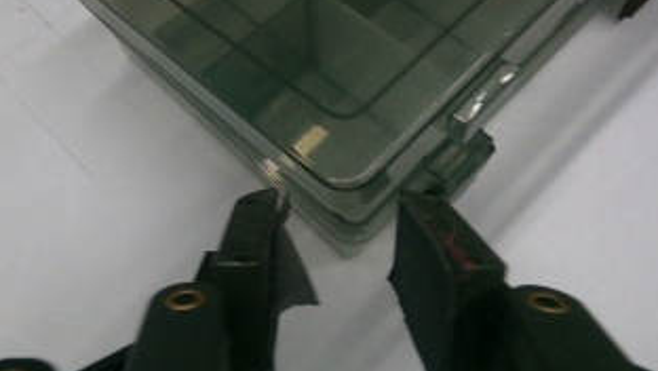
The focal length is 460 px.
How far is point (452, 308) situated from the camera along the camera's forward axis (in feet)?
0.27

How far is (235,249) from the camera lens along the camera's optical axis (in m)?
0.08

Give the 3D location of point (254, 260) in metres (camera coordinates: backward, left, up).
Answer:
(-0.082, 0.014, -0.014)

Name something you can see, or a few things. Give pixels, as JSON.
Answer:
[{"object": "box", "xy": [321, 49]}]

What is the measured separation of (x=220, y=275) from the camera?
3.09 inches

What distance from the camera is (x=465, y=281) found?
8.1cm

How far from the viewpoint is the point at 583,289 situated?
0.782ft

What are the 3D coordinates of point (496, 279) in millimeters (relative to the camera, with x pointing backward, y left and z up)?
(-83, -30, -17)

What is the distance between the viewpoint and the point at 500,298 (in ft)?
0.27

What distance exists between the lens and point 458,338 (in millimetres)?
84

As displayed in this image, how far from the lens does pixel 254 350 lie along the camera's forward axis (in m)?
0.08

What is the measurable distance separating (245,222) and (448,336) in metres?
0.05
